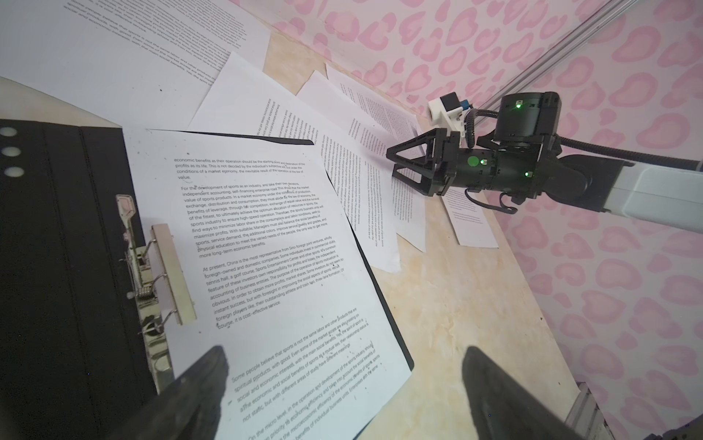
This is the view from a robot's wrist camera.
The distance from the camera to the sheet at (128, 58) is 24.0 cm.
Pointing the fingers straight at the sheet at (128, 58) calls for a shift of 20.6 cm left and 11.2 cm up.
